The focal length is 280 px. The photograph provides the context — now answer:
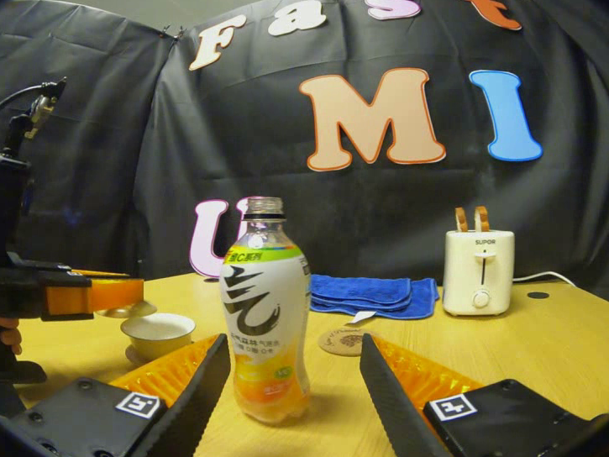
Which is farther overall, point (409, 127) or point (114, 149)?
point (114, 149)

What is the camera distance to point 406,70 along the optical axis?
21.81 inches

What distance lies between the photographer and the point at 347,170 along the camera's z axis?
0.68 metres

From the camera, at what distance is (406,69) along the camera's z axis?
0.55 metres

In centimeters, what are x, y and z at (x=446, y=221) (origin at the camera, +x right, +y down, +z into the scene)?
(34.6, -1.8, 58.5)

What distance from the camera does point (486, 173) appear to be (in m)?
0.52

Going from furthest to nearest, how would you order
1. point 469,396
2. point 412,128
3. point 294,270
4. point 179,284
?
1. point 179,284
2. point 412,128
3. point 294,270
4. point 469,396

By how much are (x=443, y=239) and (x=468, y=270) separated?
8.42 inches

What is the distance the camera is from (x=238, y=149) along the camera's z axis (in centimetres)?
78.1

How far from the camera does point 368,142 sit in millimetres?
635

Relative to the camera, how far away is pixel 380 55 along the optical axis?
22.41 inches

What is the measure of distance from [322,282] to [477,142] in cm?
55.7

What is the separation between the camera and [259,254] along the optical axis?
0.17 meters

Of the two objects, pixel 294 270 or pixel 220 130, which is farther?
pixel 220 130

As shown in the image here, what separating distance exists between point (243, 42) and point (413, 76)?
66.4cm

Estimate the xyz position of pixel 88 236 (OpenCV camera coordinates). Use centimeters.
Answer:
(-87.6, 4.2, 82.0)

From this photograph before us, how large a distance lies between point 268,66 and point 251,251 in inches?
32.98

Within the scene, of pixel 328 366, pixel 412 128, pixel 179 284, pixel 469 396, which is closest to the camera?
pixel 469 396

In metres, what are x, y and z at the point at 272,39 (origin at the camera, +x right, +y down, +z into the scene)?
(-0.112, -0.761, 0.713)

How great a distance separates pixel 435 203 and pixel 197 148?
74.1cm

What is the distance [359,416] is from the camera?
193 mm

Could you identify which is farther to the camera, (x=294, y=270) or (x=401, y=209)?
(x=401, y=209)

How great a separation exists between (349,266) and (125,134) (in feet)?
3.31
